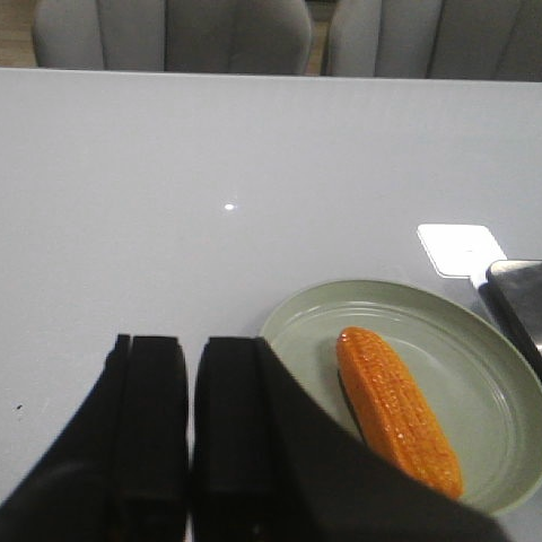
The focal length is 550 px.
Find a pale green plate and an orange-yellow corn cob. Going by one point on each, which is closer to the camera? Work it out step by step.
Pale green plate: pixel (489, 401), depth ≈ 39.5 cm
Orange-yellow corn cob: pixel (396, 418), depth ≈ 34.2 cm
Depths: 34.2 < 39.5
Closer to the camera: orange-yellow corn cob
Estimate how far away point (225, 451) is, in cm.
8.1
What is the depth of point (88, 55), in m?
0.993
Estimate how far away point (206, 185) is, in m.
0.604
